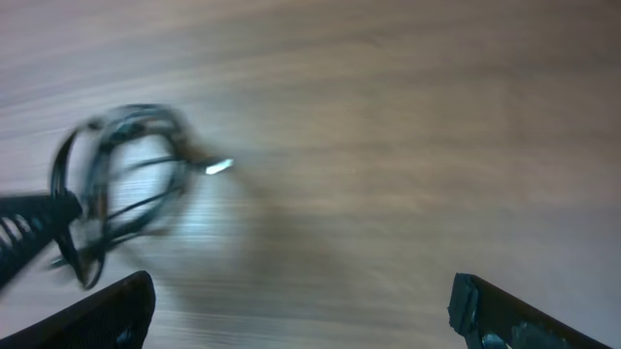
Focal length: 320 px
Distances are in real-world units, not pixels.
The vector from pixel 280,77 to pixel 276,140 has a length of 6.2 centimetres.
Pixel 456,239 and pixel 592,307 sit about 8.9 centimetres from each other.
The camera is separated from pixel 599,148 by 22.1 centimetres.
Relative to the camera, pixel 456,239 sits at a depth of 23.1 centimetres.
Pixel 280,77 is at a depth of 29.6 centimetres.
